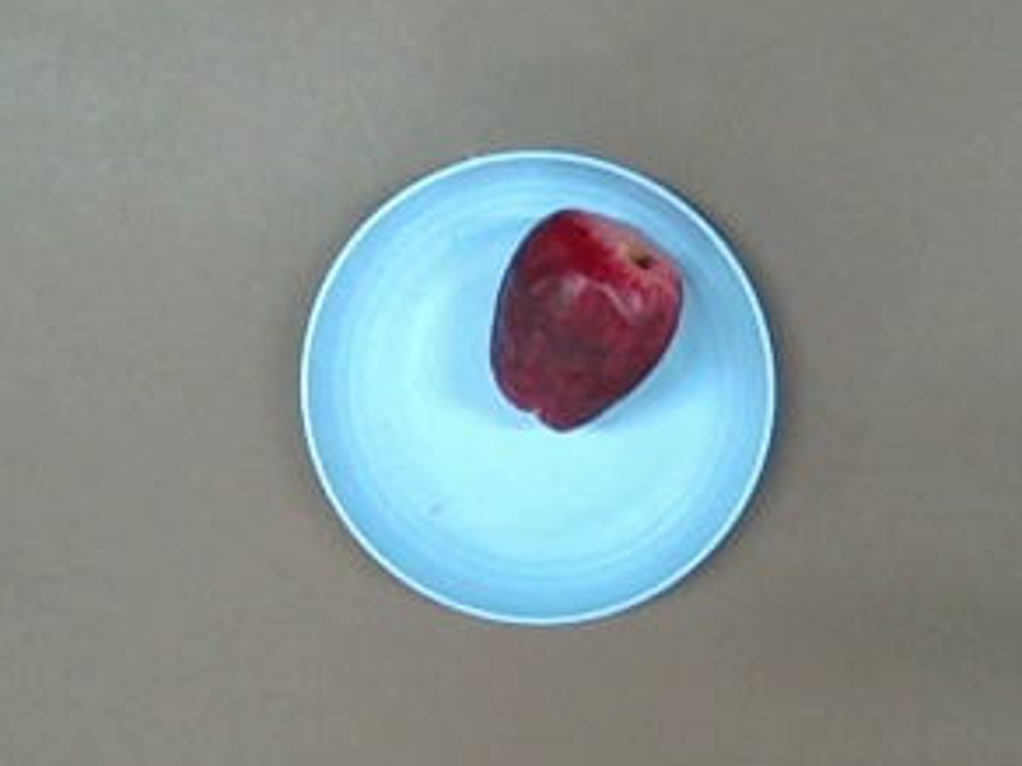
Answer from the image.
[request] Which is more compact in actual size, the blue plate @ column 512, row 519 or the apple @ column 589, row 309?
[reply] The apple
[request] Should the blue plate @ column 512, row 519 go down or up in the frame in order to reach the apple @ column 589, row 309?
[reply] Up
